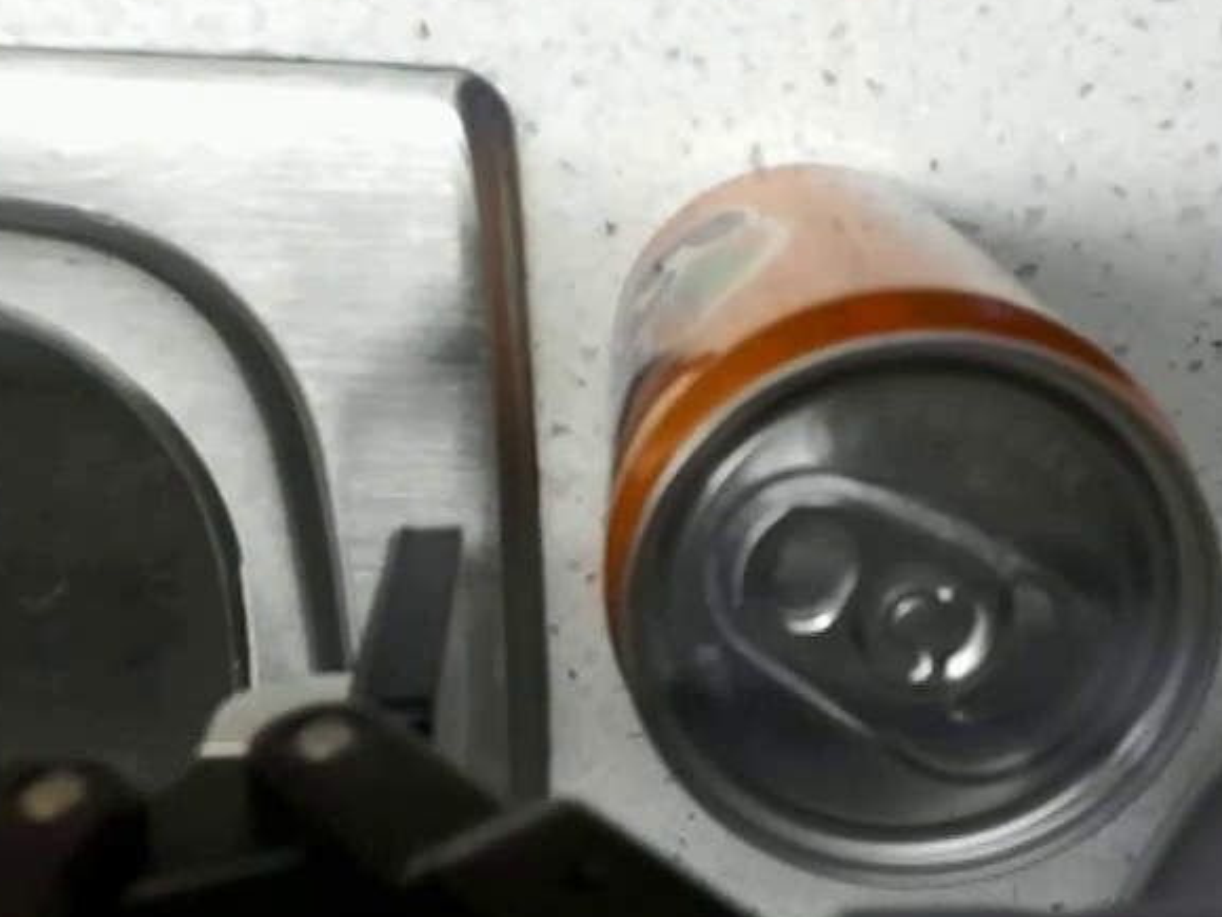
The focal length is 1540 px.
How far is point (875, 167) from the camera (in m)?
0.230
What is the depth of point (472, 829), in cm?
9.9
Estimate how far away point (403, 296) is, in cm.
23.3
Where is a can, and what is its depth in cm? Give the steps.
Position in the image: (907, 525)
Edge pixels: (610, 514), (1216, 542)
Apparent size = sqrt((1216 - 610)**2 + (542 - 514)**2) = 607 px
Physical size ~ 5.5 cm
Depth = focal length * physical size / apparent size = 1540 * 5.5 / 607 = 14.0 cm
